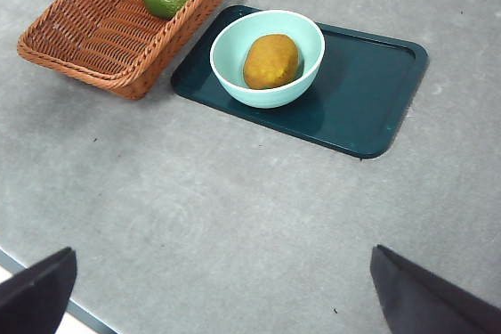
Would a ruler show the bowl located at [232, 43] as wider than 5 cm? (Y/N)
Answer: Y
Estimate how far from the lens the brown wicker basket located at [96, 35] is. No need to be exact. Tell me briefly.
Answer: The brown wicker basket located at [96, 35] lies at roughly 56 cm from the camera.
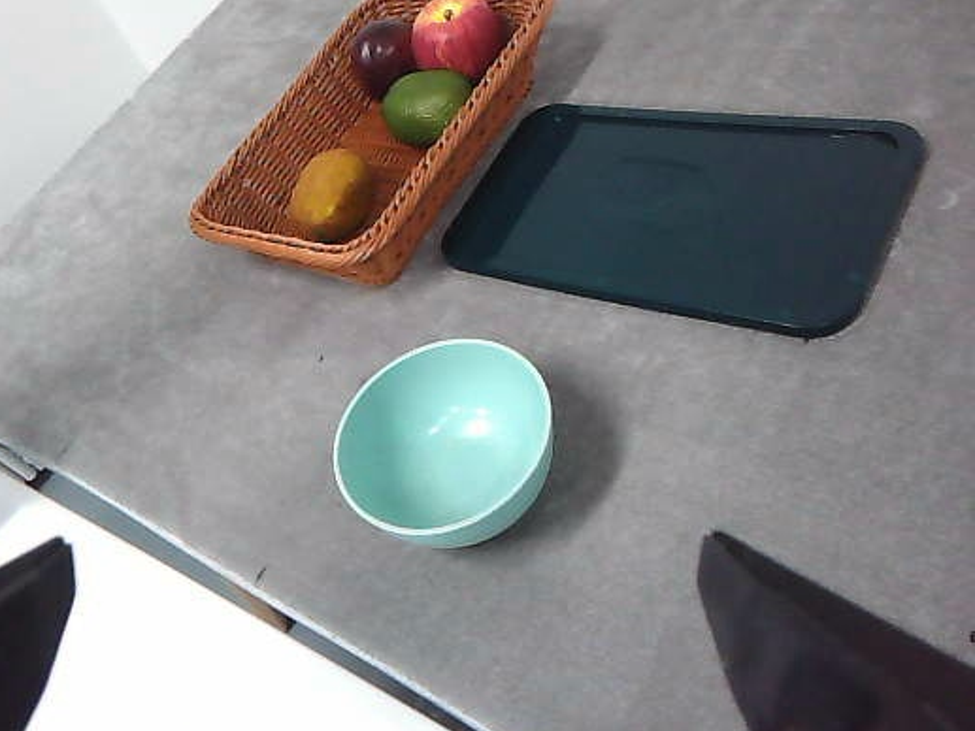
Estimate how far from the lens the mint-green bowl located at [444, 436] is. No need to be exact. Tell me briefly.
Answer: The mint-green bowl located at [444, 436] lies at roughly 50 cm from the camera.
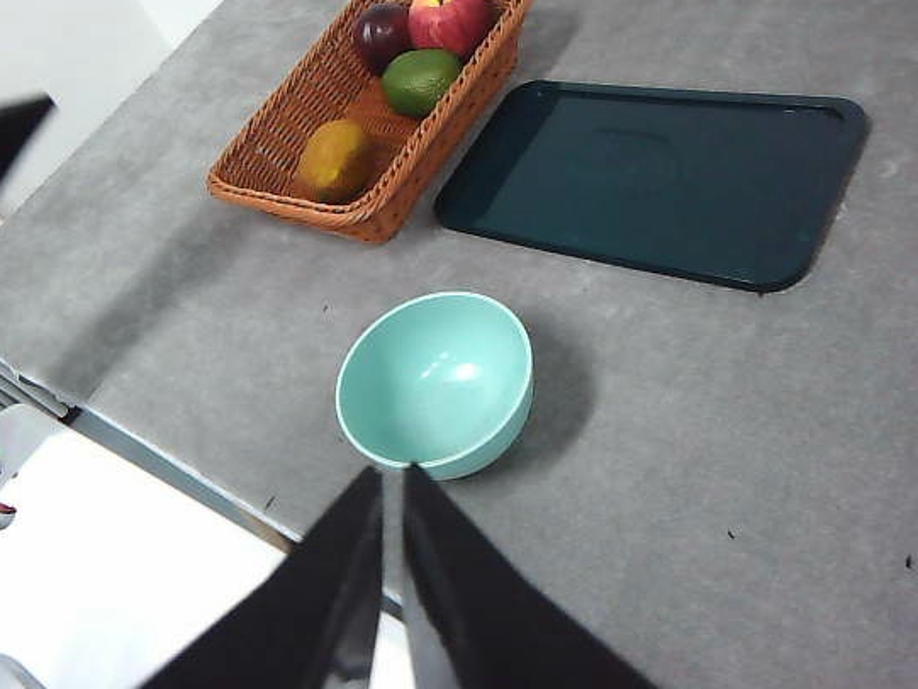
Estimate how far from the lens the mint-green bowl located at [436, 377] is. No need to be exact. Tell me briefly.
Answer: The mint-green bowl located at [436, 377] lies at roughly 50 cm from the camera.
